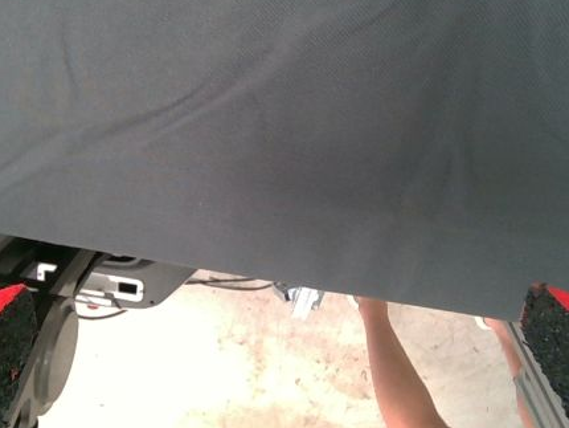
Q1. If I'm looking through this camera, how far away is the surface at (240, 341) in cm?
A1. 156.4 centimetres

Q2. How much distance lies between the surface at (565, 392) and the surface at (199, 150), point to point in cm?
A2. 16.0 centimetres

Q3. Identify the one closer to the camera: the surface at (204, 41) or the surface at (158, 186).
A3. the surface at (204, 41)

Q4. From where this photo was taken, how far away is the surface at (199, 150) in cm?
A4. 21.5 centimetres

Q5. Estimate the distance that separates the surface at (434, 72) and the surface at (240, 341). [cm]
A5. 144.7 centimetres

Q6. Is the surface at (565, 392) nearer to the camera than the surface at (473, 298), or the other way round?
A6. the surface at (565, 392)

